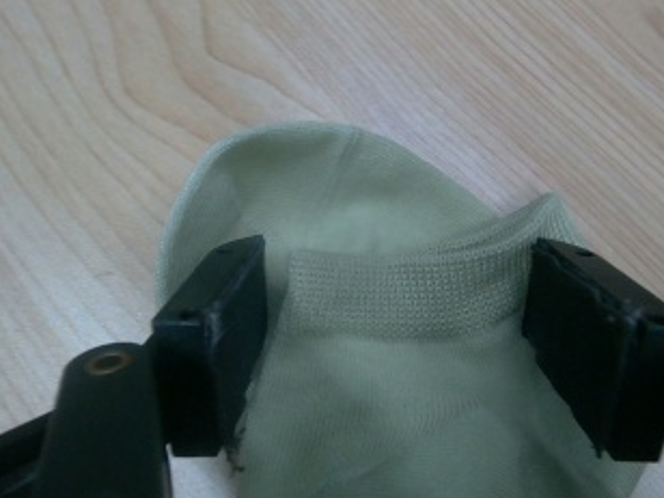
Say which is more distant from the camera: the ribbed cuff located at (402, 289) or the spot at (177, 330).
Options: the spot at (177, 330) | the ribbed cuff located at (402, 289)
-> the ribbed cuff located at (402, 289)
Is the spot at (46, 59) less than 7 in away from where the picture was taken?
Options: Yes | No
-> Yes
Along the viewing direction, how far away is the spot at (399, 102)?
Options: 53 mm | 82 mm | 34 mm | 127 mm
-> 127 mm
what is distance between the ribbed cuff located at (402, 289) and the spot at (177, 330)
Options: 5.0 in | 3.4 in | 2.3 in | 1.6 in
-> 1.6 in
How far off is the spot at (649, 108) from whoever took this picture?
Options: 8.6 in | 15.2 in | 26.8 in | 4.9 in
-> 4.9 in
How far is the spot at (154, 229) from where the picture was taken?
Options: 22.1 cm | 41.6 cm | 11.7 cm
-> 11.7 cm
